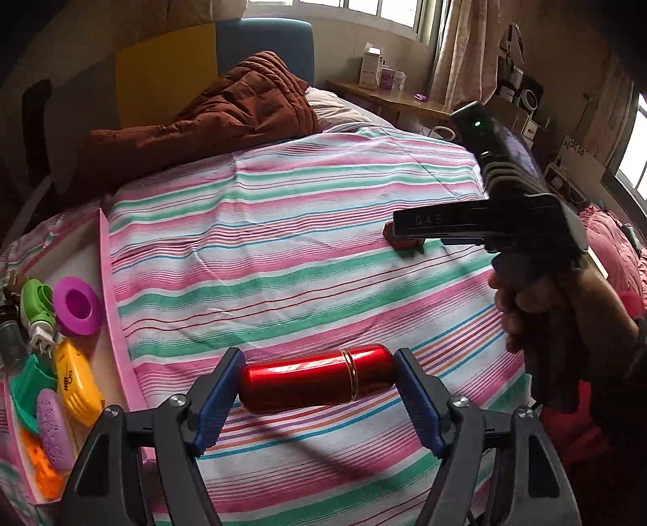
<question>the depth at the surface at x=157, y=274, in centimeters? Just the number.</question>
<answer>19.6</answer>
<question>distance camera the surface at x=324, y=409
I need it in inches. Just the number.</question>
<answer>5.9</answer>
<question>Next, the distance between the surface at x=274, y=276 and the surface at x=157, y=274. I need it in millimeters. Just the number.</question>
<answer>112</answer>
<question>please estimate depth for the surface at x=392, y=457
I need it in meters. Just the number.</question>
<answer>0.126</answer>
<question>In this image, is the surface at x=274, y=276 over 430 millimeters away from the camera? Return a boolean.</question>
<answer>False</answer>
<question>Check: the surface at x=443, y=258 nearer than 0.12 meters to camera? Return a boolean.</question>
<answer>False</answer>
